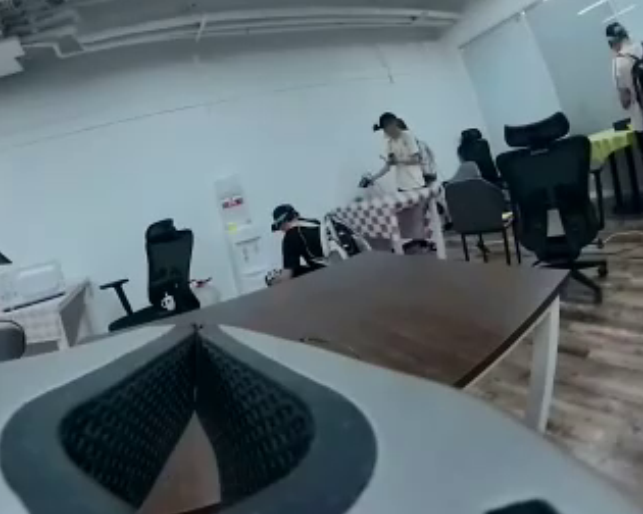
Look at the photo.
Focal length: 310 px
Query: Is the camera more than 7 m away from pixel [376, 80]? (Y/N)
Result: N.
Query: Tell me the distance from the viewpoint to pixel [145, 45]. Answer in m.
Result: 2.153 m.
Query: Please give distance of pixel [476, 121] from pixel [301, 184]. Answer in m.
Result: 2.958 m.
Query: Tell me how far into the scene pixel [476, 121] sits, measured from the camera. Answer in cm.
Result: 422.2 cm.
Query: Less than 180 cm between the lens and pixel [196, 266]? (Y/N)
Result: N.
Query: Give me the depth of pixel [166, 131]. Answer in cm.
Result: 234.8 cm.
